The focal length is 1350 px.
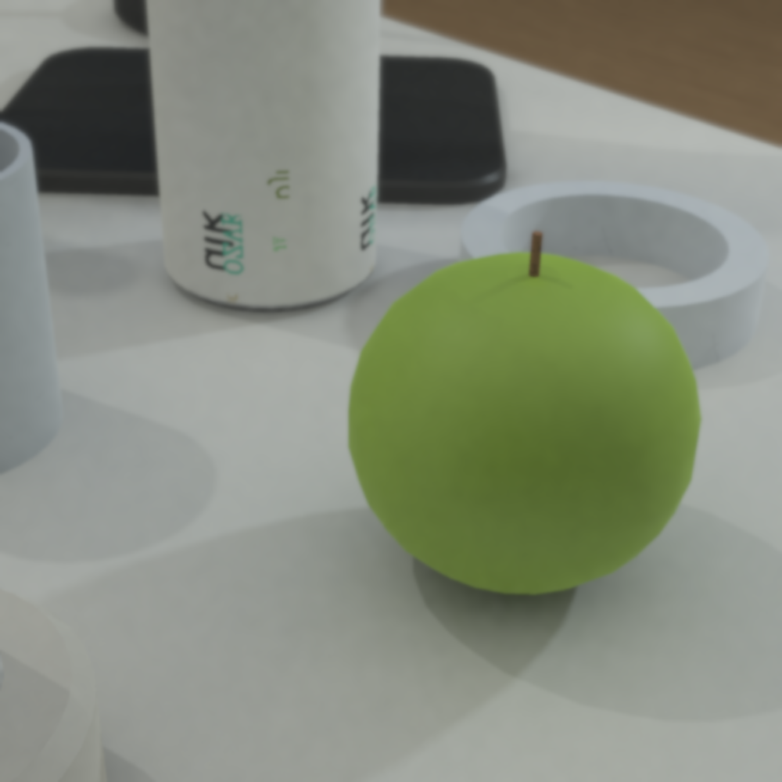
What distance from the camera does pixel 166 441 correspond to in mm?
382

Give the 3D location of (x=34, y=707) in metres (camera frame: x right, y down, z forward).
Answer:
(-0.064, 0.056, 0.242)

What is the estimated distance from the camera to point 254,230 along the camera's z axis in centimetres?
43.2

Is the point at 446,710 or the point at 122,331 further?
the point at 122,331

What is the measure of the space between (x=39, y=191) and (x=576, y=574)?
0.32m

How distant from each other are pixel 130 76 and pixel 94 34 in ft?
0.36

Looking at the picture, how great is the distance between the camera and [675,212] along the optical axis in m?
0.48

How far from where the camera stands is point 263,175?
1.387ft

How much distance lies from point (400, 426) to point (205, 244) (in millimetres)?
169

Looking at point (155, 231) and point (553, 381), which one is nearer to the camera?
point (553, 381)

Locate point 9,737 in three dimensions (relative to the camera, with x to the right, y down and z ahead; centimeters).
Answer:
(-6.6, 6.0, 23.6)

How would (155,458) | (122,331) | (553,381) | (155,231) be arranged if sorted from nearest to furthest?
(553,381) < (155,458) < (122,331) < (155,231)

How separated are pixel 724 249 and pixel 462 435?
20.3 cm

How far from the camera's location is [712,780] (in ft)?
0.91

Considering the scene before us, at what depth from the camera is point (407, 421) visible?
292 millimetres

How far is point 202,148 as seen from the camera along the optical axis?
42.3cm

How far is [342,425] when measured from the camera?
15.42 inches

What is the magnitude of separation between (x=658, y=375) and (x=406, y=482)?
0.06 meters

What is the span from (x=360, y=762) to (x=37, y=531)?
114mm

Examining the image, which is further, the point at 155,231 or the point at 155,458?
the point at 155,231

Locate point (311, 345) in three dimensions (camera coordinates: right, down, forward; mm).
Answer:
(-25, -15, 433)

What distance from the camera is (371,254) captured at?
1.529 ft

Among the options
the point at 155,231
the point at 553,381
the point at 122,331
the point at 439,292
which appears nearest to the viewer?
the point at 553,381
